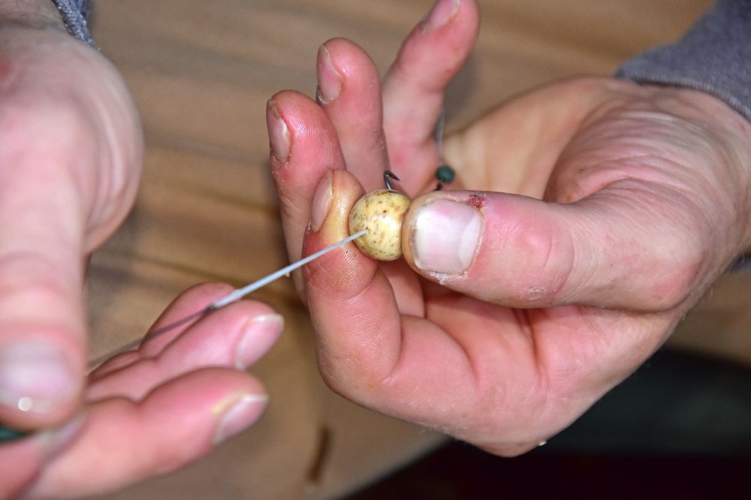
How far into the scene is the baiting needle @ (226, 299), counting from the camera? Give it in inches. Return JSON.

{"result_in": 9.1}

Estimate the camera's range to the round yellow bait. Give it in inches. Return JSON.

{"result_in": 9.2}

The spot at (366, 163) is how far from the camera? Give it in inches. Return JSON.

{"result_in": 11.1}

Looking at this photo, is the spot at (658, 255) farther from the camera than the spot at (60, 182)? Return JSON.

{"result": true}

